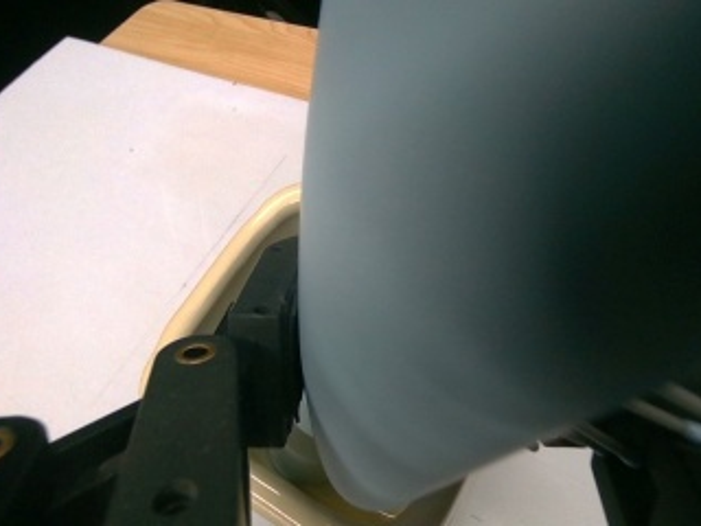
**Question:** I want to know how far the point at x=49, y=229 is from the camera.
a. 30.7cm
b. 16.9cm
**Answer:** a. 30.7cm

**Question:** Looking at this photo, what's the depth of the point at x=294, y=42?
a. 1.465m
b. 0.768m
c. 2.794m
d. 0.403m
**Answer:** d. 0.403m

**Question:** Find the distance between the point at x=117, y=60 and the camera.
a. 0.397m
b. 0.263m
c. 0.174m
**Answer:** a. 0.397m

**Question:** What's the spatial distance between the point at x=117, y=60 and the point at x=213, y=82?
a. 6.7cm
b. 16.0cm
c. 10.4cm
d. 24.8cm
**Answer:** c. 10.4cm

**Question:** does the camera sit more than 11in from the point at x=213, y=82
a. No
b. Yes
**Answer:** b. Yes

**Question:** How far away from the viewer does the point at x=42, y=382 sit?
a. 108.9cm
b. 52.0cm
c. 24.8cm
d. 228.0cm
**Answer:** c. 24.8cm

